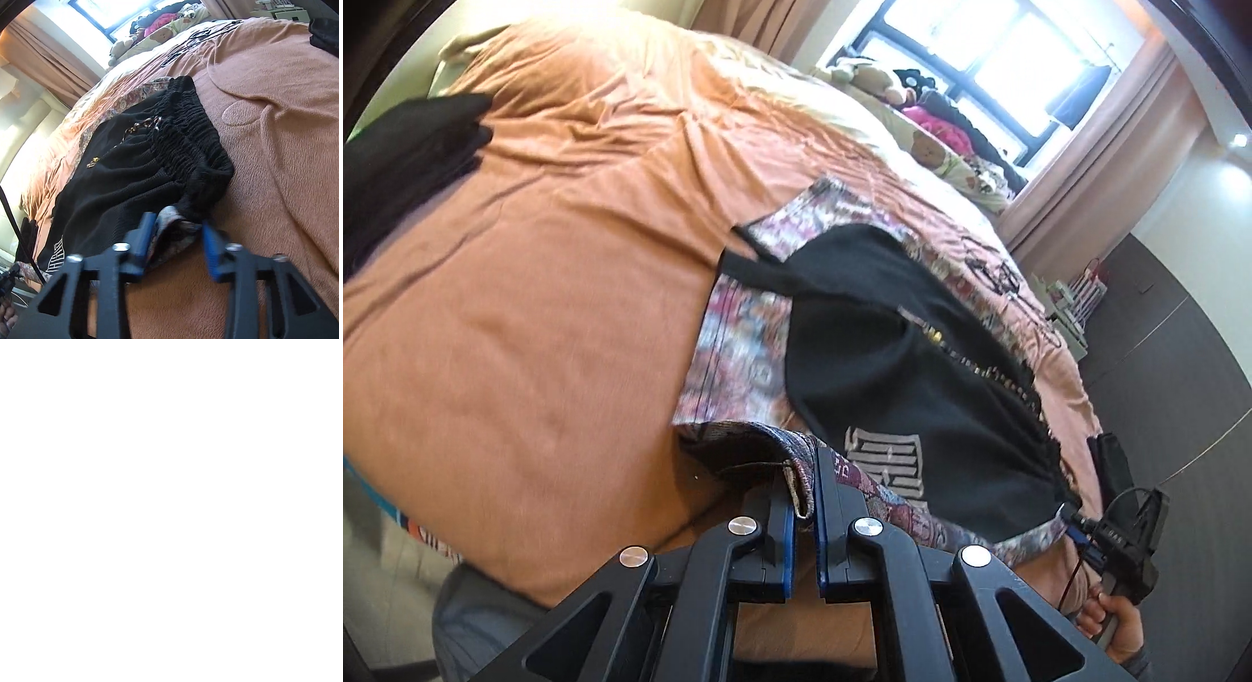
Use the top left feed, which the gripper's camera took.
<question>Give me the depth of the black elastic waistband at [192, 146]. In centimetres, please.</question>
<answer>15</answer>
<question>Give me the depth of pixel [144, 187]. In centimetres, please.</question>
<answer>17</answer>
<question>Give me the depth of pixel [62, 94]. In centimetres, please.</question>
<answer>148</answer>
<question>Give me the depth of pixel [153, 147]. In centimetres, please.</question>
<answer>20</answer>
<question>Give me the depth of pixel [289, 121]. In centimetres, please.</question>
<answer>13</answer>
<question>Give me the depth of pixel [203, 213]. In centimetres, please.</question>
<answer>11</answer>
